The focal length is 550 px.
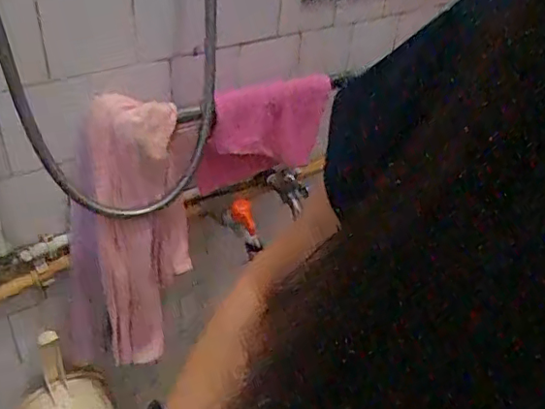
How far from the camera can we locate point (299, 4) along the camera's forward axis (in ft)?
2.37

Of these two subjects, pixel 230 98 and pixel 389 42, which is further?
pixel 389 42

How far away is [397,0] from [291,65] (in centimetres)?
21.8

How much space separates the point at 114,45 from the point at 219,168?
0.666 feet

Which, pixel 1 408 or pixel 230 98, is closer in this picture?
pixel 230 98

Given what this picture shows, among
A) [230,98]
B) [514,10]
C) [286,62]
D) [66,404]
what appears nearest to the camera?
[514,10]

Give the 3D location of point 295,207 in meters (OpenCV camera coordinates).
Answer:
(0.033, 0.005, 0.800)

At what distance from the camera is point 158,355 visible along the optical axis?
858 mm

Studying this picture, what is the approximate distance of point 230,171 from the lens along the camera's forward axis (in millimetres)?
748

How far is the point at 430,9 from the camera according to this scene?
86.6cm

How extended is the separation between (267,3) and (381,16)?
22.9 centimetres

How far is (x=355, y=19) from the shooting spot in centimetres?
80.5

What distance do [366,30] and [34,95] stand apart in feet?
1.57

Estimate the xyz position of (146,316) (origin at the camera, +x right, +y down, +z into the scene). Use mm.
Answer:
(-185, 165, 805)

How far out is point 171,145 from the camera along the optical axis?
0.65 metres

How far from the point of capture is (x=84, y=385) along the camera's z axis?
860 mm

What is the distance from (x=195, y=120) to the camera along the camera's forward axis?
64.8 cm

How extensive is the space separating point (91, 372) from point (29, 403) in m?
0.10

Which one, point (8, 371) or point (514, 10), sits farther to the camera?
point (8, 371)

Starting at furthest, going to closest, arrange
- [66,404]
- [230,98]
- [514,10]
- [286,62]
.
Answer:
[66,404], [286,62], [230,98], [514,10]

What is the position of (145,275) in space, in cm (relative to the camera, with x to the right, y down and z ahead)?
(-17.5, 9.8, 75.5)

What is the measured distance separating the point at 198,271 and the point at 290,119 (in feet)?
1.03

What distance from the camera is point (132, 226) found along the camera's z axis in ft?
2.24
